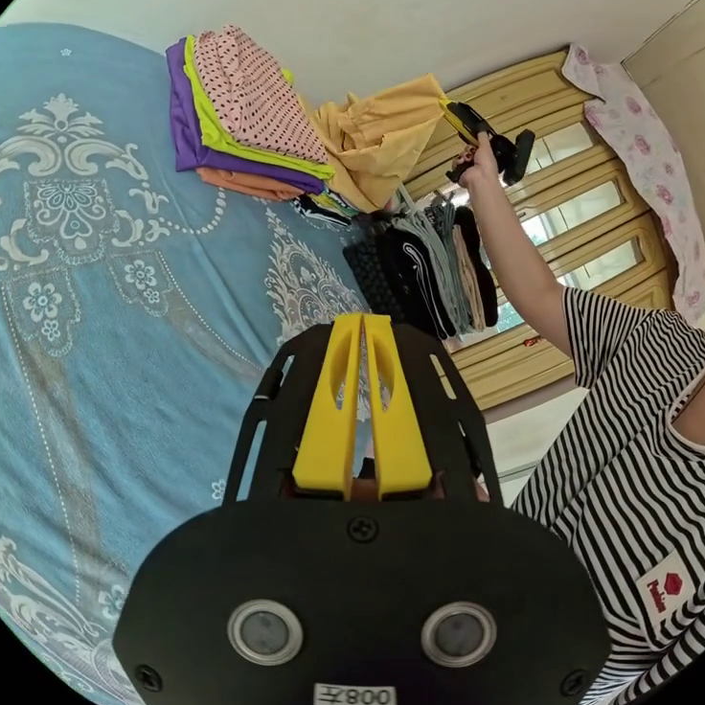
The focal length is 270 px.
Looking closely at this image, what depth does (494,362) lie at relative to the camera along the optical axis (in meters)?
1.389

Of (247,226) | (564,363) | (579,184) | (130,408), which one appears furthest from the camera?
(564,363)

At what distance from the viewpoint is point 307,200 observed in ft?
1.853

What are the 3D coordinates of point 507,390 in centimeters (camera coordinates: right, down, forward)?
(91.0, 24.0, 143.1)

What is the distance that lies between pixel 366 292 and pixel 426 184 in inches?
33.29

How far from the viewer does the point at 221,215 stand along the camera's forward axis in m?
0.344

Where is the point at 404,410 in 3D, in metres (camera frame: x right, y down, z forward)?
(0.016, 0.018, 0.080)

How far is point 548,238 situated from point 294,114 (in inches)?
53.61

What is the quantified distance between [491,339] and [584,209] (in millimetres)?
898

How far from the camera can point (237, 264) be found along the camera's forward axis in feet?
1.109

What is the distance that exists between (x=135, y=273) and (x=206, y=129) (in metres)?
0.212

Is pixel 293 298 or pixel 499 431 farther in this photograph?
pixel 499 431

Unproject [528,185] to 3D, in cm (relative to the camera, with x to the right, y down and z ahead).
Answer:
(89.0, -82.2, 100.6)

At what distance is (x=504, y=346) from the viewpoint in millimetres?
1335

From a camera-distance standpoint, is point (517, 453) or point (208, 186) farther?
point (517, 453)

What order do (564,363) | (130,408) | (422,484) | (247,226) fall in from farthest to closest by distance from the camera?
(564,363)
(247,226)
(130,408)
(422,484)

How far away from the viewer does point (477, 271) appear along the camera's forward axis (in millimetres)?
645

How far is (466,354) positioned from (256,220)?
4.322ft

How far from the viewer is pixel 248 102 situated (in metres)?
0.254

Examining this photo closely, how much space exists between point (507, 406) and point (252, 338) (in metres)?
1.589

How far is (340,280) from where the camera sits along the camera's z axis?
0.618 metres

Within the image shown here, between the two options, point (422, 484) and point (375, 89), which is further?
point (375, 89)

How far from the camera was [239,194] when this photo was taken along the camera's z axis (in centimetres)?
39.4
